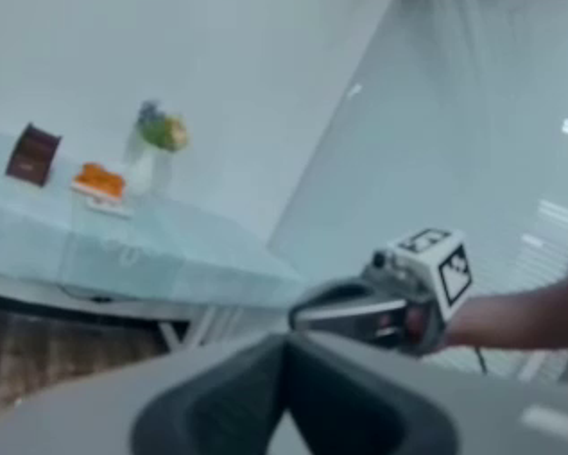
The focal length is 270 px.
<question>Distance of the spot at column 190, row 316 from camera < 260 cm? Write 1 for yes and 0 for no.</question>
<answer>1</answer>
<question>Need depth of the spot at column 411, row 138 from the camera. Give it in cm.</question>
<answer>The camera is 95.0 cm from the spot at column 411, row 138.</answer>
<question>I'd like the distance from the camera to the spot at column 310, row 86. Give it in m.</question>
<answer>It's about 1.366 m away.</answer>
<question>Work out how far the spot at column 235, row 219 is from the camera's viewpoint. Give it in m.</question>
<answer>Around 1.415 m.</answer>
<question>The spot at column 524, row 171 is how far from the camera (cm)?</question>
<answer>Approximately 66.7 cm.</answer>
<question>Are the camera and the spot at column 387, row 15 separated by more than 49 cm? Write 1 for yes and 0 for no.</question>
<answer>1</answer>
